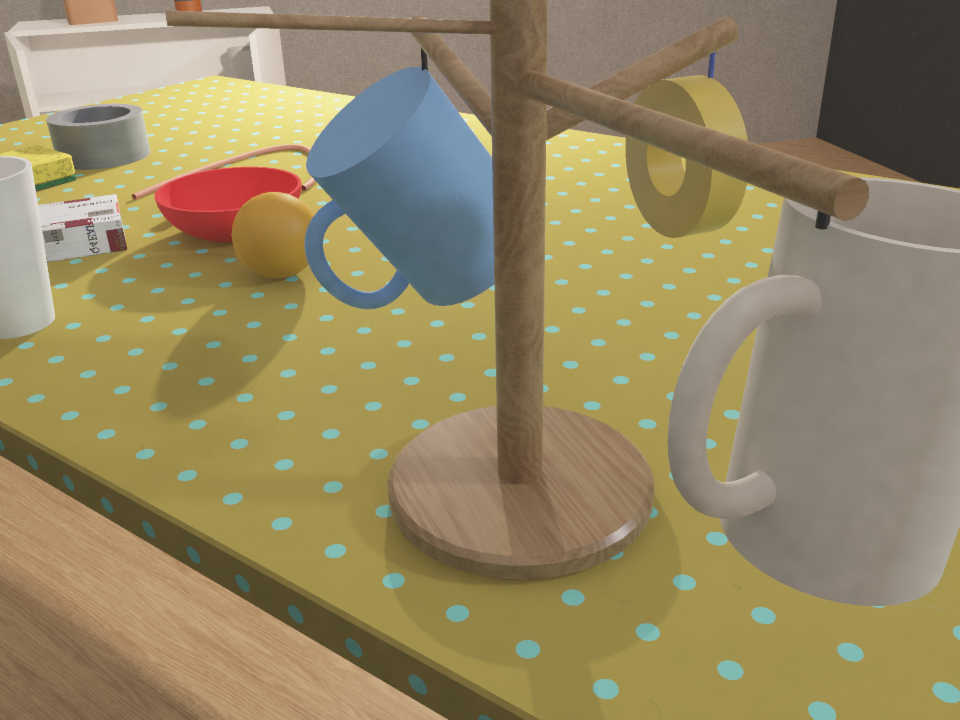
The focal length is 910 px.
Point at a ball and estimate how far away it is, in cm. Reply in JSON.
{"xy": [272, 234], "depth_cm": 67.7}
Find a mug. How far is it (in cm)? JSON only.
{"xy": [839, 401], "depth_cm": 23.2}
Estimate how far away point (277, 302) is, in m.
0.68
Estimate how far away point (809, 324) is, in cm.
23.2
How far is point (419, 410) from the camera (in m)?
0.54
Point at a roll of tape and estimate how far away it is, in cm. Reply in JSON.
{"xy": [100, 136], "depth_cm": 98.2}
